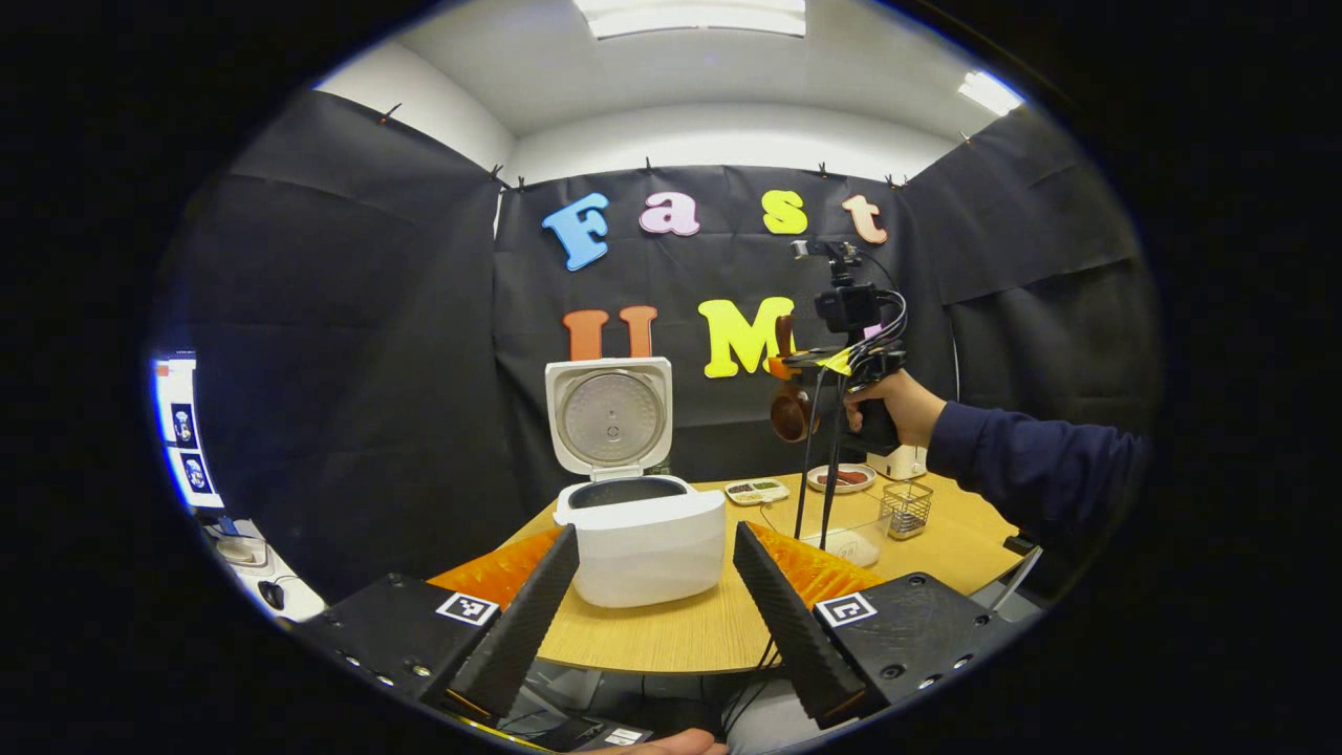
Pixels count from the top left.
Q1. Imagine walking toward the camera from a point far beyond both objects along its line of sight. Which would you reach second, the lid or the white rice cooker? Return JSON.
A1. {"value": "the white rice cooker"}

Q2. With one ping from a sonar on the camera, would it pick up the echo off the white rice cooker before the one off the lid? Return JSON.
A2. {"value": "yes"}

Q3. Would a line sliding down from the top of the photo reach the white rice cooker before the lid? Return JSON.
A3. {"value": "no"}

